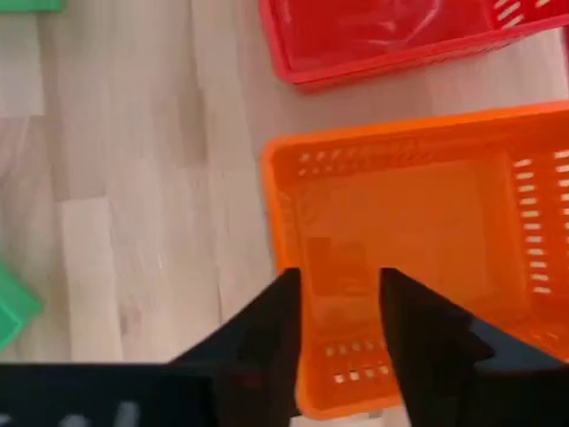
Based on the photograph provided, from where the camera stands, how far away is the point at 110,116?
35.9 centimetres

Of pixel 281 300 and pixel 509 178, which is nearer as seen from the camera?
pixel 281 300

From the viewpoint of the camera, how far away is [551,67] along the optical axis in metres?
0.38

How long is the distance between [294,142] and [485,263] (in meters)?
0.13

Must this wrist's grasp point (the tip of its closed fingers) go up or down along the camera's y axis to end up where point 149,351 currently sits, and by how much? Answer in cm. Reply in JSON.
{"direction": "down", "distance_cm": 10.6}

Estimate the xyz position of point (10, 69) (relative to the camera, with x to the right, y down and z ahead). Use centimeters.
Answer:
(-24.5, -12.9, 35.7)

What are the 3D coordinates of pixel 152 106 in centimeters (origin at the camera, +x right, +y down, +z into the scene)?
(-12.1, -9.9, 36.1)

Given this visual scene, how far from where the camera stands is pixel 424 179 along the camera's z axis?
0.21 metres

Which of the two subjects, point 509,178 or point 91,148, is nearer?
point 509,178

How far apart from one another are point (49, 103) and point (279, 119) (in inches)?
8.16

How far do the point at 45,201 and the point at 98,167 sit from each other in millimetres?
55

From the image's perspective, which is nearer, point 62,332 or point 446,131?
point 446,131

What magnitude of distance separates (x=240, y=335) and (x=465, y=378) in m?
0.04

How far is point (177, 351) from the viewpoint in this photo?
0.35 metres

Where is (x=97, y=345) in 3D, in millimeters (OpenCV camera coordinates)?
(-167, 119, 353)

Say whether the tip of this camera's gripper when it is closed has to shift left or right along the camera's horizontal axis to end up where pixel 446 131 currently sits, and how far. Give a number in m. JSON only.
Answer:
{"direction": "right", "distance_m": 0.055}

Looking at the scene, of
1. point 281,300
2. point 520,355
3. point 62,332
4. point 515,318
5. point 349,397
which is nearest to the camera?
point 520,355

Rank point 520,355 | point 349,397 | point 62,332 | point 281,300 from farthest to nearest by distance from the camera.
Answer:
point 62,332, point 349,397, point 281,300, point 520,355

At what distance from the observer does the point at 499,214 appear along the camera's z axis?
212 mm

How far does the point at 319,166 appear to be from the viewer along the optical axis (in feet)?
0.62

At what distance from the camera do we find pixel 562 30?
1.233 ft

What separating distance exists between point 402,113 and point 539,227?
20.3cm

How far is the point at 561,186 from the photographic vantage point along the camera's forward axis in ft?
0.60

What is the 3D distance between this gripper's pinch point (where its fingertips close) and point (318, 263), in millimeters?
100

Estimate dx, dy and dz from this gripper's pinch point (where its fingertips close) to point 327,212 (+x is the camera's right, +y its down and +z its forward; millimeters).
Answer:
(7, -20, 103)

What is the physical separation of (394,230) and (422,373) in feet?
0.47

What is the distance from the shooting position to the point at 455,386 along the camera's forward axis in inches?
2.46
